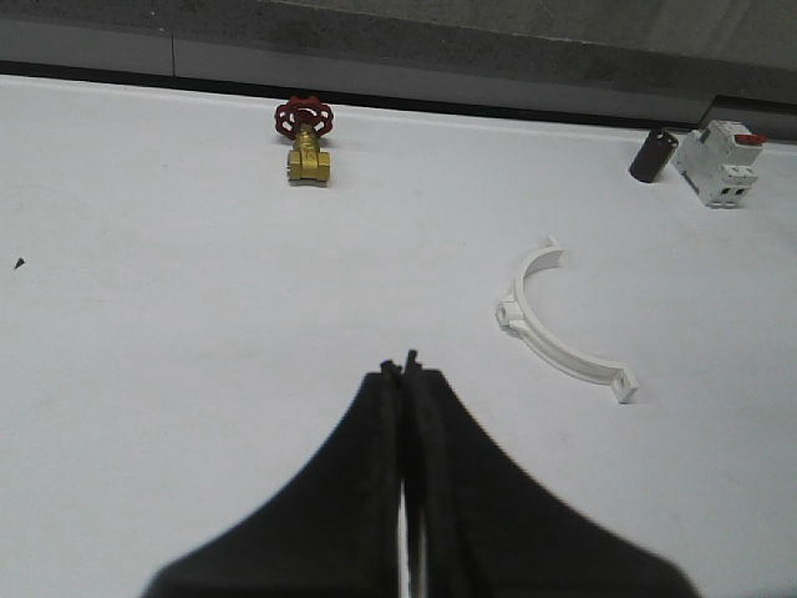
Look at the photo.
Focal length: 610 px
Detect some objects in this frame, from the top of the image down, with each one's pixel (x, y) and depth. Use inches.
- brass valve: [301, 121], 21.3 in
- black cylinder: [659, 145], 23.8 in
- gray circuit breaker: [716, 160], 24.0 in
- white curved plastic part: [514, 313], 17.6 in

